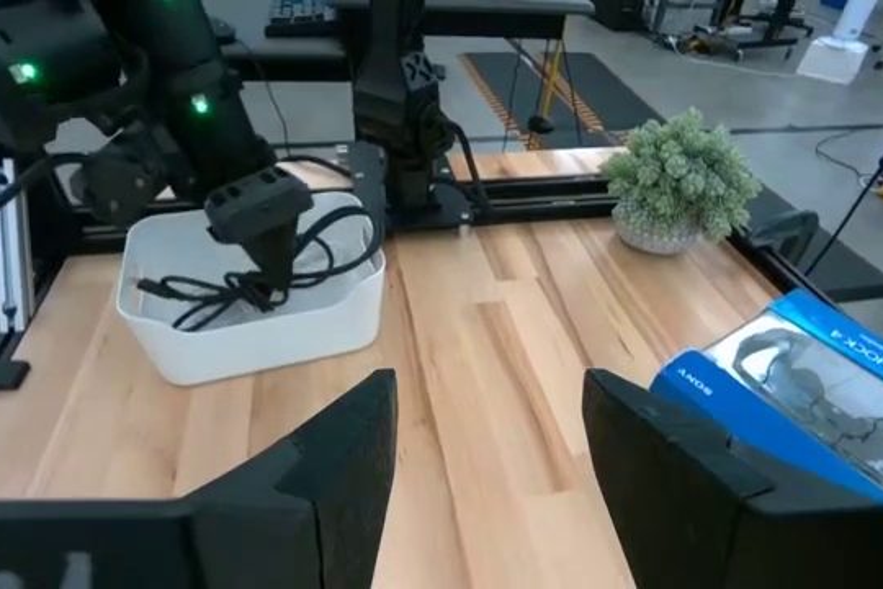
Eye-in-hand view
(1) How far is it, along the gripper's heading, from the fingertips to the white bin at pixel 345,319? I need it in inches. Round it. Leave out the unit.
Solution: 12
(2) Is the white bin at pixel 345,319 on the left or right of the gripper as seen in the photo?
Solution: left
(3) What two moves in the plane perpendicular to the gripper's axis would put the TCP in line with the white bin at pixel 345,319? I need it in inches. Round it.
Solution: 4 left / 4 down
